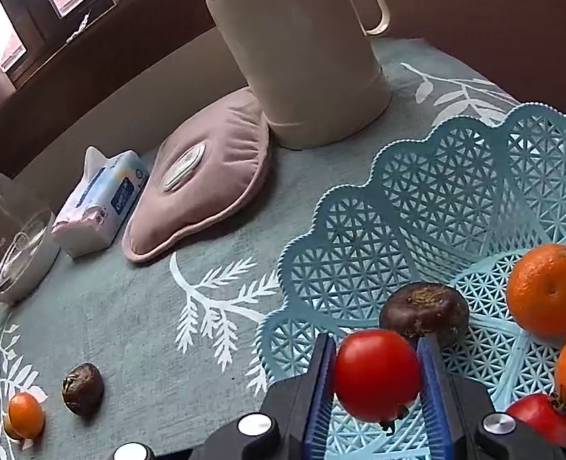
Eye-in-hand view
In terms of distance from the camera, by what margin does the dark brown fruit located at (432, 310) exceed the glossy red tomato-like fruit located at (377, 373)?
It's 65 mm farther away.
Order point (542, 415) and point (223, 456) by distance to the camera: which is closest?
Point (223, 456), by the look of it.
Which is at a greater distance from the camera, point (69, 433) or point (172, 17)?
Point (172, 17) is the farther one.
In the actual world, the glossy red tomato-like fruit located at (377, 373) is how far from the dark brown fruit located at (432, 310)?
approx 76 mm
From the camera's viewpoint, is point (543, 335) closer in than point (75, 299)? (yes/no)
yes
